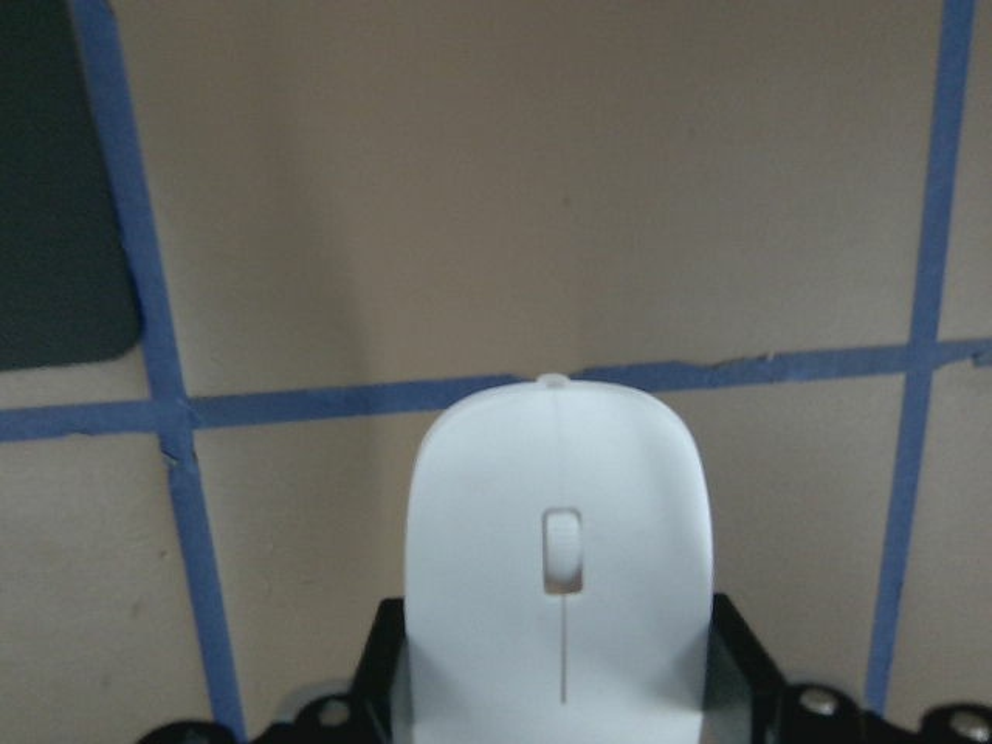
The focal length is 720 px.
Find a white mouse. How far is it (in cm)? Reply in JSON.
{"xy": [560, 543], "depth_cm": 13.5}
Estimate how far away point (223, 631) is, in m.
0.24
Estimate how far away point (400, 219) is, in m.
0.21
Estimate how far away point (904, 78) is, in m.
0.21
